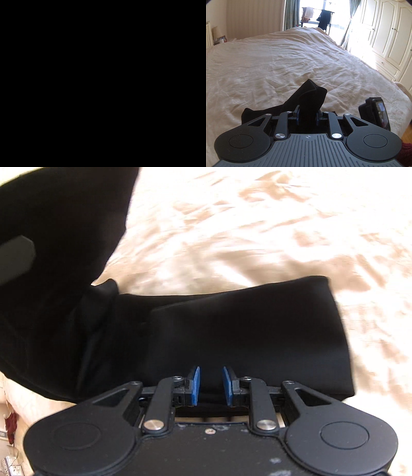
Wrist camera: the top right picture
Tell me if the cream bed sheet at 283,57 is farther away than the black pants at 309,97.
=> yes
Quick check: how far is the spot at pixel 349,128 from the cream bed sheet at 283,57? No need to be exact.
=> 0.67 m
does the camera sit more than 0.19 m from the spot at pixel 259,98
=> yes
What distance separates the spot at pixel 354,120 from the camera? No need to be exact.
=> 0.08 m
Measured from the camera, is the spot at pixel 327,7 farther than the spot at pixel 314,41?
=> yes
